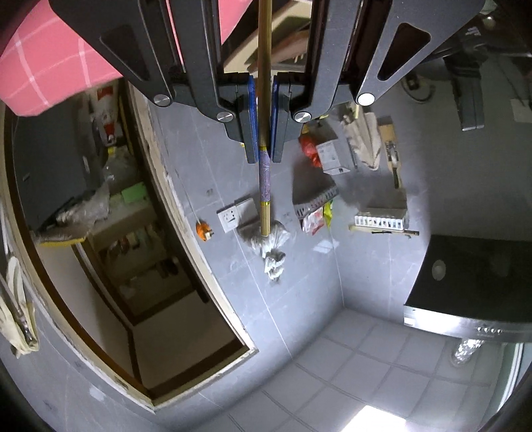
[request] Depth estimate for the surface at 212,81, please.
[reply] 0.058 m.
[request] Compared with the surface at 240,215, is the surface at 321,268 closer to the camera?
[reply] Nope.
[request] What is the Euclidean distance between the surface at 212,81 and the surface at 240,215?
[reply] 0.798 m.
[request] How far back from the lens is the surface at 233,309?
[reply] 0.855 m.
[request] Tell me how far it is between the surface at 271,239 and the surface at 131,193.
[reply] 1.407 m.
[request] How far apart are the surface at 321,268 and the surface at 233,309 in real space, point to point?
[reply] 0.609 m.
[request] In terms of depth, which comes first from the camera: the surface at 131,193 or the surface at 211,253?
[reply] The surface at 211,253.
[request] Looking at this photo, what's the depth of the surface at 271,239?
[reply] 0.847 m.
